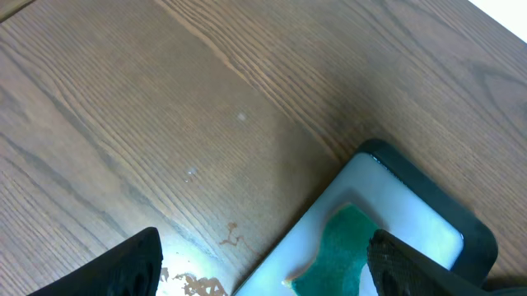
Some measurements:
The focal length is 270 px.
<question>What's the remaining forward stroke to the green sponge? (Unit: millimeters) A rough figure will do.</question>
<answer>117mm</answer>
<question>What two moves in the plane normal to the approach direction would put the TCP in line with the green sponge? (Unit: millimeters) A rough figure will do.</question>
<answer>right: 68mm; down: 170mm</answer>
